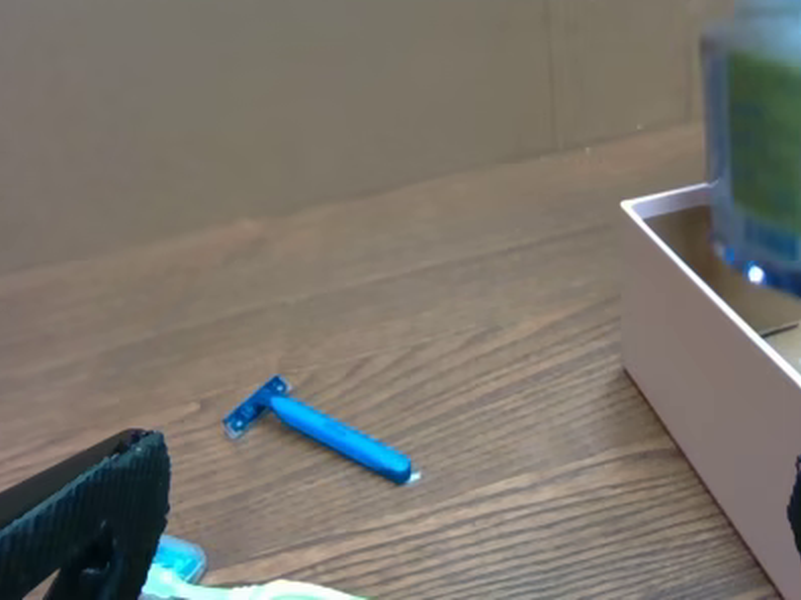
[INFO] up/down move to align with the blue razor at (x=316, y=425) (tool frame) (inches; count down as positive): 6.4
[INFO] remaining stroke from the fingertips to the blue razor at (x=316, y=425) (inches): 7.4
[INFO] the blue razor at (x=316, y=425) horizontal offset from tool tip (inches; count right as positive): -3.2
